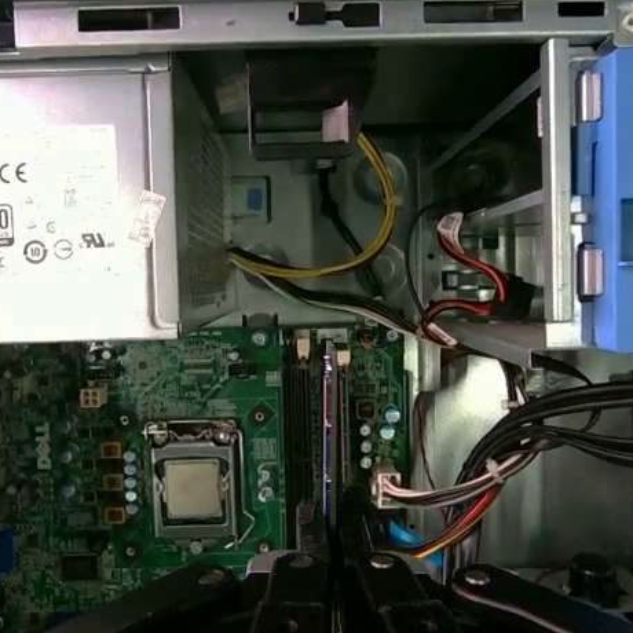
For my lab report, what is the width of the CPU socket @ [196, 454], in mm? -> 46 mm
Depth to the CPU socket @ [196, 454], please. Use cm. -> 29.6 cm
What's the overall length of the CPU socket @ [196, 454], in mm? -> 65 mm
